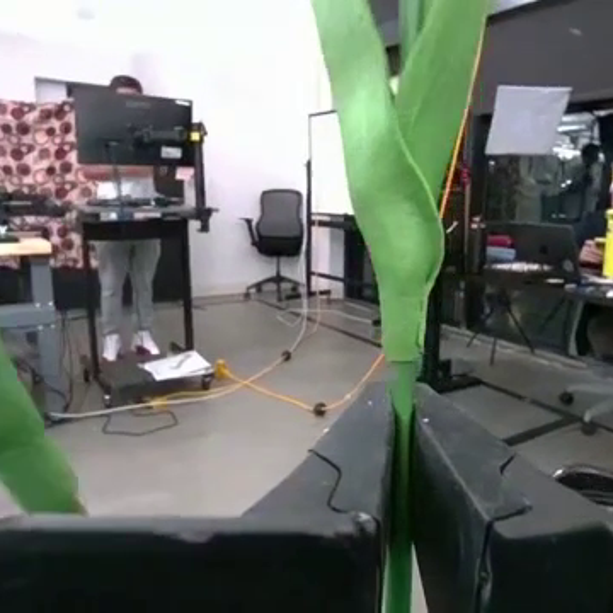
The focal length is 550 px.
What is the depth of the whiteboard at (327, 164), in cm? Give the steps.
Physical span ≈ 80.5 cm
Opposite edges: (322, 113), (333, 213)
Span in pixels = √((333 − 322)² + (213 − 113)²) = 101 px
Distance from the camera = focal length × physical span / span in pixels = 550 × 80.5 / 101 = 438.4 cm
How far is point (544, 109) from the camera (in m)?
3.094
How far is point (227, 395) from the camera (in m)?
2.857
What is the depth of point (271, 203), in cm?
471.9
